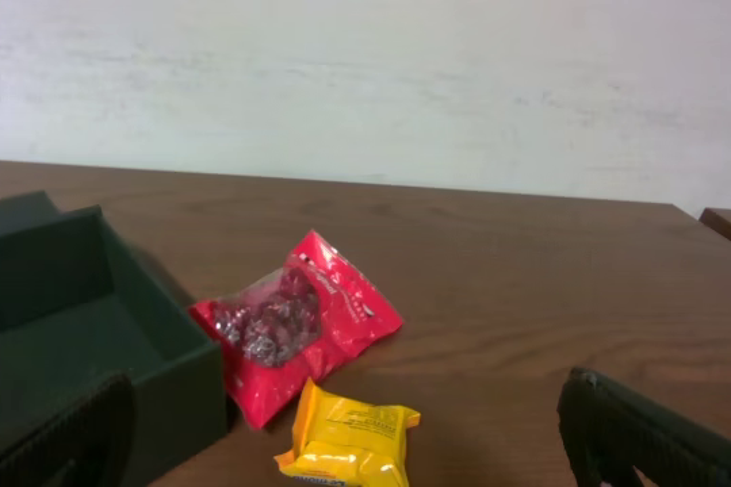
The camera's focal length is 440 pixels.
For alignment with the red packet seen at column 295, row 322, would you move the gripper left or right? left
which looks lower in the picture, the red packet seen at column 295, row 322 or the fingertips the fingertips
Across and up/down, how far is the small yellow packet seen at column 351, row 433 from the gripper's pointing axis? 0.004 metres right, then 0.132 metres down
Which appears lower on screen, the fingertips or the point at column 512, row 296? the fingertips
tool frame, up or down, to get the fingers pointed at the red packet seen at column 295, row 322 down
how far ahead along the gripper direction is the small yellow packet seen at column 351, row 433 0.110 metres
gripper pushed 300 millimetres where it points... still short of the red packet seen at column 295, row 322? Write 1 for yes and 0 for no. 0
